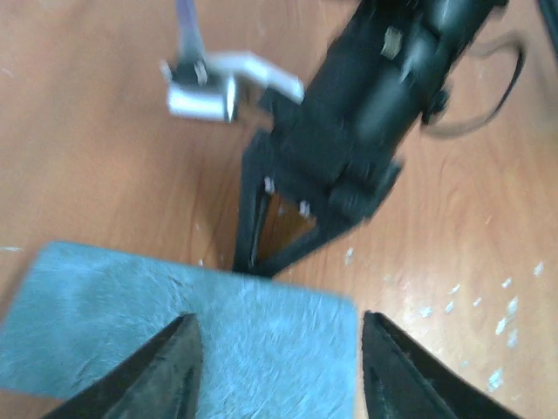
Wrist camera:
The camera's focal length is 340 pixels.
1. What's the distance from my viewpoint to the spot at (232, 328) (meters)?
0.163 meters
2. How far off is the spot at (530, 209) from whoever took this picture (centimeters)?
26.8 centimeters
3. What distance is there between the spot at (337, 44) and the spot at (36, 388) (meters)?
0.206 meters
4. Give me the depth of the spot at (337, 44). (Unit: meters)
0.160 meters
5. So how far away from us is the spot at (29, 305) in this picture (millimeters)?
161 millimeters
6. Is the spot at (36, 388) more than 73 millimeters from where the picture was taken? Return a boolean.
true
